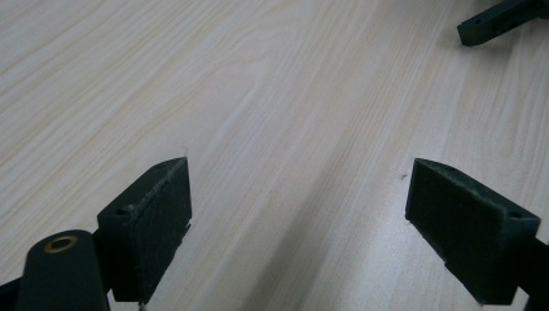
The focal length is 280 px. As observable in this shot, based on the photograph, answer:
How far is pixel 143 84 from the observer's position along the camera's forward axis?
0.178 metres

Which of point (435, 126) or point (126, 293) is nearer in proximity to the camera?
point (126, 293)

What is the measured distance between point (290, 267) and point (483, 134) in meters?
0.148

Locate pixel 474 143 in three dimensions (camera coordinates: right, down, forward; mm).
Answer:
(126, -7, 173)

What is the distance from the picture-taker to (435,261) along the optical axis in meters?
0.142

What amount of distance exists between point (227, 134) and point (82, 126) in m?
0.085

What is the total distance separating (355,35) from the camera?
207 mm

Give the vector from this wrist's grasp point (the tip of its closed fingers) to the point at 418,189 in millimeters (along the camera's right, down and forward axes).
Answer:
(36, 5, -23)

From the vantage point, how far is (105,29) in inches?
7.75

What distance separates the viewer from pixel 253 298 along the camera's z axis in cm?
13.1

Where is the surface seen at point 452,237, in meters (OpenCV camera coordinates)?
(0.049, 0.023, 0.076)

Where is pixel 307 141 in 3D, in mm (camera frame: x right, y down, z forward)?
(20, -8, 167)

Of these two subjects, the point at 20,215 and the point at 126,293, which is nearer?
the point at 126,293

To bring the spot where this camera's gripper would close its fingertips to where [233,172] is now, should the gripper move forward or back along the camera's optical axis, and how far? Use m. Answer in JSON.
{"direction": "forward", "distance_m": 0.044}

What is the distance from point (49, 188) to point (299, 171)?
13.4 cm

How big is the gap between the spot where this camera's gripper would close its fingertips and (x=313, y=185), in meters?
0.046

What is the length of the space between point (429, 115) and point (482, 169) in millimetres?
44

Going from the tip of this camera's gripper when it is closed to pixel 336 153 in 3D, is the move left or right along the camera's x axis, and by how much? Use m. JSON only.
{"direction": "right", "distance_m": 0.026}

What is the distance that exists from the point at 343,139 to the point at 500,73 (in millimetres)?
134

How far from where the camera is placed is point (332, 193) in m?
0.154

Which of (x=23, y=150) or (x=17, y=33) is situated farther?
(x=17, y=33)

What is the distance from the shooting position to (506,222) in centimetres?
6.2

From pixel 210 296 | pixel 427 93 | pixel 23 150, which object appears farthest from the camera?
pixel 427 93

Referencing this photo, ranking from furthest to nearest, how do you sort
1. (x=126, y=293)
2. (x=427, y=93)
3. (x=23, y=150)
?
(x=427, y=93)
(x=23, y=150)
(x=126, y=293)

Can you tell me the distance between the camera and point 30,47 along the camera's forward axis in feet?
0.611

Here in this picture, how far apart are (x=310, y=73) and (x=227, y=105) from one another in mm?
61

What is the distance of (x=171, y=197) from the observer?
0.082 metres
